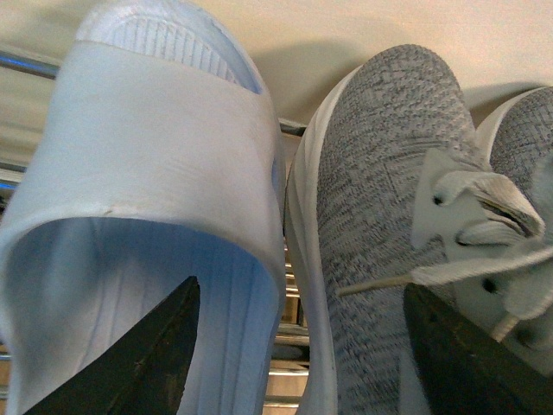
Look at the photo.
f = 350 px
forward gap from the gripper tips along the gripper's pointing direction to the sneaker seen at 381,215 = 1.1 inches.
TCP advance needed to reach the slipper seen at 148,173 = 0.3 inches.
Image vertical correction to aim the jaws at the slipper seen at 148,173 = Up.
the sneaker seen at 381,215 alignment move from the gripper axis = Right: 1.1 inches, up: 0.3 inches.
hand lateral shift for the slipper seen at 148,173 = Left: 1.6 inches.
